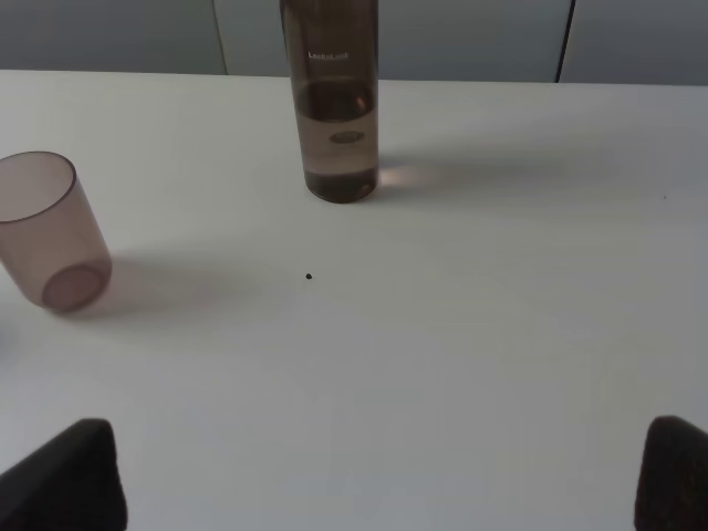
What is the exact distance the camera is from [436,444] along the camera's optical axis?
388 mm

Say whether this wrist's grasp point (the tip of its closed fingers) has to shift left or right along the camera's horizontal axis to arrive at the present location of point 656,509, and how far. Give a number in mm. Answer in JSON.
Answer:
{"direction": "right", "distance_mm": 45}

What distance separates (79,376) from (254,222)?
6.55 inches

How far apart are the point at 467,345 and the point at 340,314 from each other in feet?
0.284

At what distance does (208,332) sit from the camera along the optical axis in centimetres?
44.6

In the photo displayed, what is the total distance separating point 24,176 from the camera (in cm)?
43.7

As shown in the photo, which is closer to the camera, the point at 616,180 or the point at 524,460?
the point at 524,460

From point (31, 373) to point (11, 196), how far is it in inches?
4.50

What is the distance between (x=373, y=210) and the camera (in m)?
0.522

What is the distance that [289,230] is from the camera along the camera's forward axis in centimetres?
50.9

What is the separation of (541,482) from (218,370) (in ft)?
0.667

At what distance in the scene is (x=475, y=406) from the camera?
0.404 m

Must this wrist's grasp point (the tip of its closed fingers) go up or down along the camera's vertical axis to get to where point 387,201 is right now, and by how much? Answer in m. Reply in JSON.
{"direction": "up", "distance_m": 0.081}

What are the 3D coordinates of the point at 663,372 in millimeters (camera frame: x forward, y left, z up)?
(418, -188, -65)

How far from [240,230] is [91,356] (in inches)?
5.51

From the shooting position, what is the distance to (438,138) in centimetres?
58.0

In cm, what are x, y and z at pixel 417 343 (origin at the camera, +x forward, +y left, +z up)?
(43.6, -4.0, -5.0)

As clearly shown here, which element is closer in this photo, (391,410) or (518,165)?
(391,410)

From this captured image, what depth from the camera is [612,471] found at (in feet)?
1.228

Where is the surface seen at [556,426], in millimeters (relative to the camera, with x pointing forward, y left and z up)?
(394, -116, -93)

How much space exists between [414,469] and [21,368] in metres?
0.255

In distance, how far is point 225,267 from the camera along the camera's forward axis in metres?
0.486

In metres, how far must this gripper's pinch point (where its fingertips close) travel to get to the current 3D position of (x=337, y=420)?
0.286

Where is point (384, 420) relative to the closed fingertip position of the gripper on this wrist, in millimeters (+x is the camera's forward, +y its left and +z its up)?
(278, -14, -61)

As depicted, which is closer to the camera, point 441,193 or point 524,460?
point 524,460
